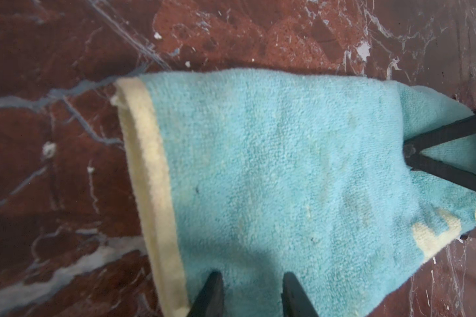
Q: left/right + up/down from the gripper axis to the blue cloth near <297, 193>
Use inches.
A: Right: 1.0 inches / up: 0.9 inches.
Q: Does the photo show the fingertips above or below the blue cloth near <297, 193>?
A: Below.
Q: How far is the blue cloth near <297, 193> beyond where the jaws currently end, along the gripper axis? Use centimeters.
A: ~3.3 centimeters.
